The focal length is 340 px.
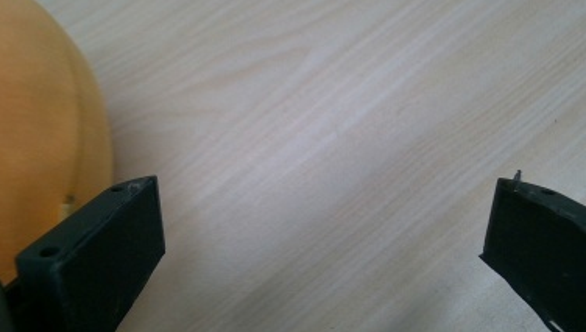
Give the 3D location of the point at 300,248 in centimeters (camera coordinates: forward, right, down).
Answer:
(13.1, 0.3, 3.2)

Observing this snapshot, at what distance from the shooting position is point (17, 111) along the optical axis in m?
0.097

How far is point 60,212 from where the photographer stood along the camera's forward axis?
9.4 centimetres

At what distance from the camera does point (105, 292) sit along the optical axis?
2.54 inches

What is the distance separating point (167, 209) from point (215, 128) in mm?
44

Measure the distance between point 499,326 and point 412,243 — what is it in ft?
0.123

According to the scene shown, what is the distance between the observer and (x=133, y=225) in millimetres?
74

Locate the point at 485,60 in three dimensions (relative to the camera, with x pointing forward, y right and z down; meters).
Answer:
(0.162, 0.092, -0.051)

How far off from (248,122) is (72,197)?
8.1cm

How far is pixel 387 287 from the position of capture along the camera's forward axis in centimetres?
12.1

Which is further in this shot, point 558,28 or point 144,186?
point 558,28

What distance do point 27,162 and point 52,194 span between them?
0.011 metres

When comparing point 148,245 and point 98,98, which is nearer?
point 148,245

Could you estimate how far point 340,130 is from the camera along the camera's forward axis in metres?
0.153

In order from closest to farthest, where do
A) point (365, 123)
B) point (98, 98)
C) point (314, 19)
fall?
point (98, 98) < point (365, 123) < point (314, 19)

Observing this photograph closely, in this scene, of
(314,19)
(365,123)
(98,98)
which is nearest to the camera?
(98,98)

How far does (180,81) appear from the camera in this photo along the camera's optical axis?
0.580ft

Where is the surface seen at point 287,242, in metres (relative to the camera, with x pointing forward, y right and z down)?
(0.133, -0.002, 0.030)

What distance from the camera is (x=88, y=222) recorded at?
0.212 ft

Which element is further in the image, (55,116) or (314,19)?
(314,19)

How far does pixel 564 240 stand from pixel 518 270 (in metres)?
0.015

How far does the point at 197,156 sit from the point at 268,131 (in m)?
0.035

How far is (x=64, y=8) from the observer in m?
0.219
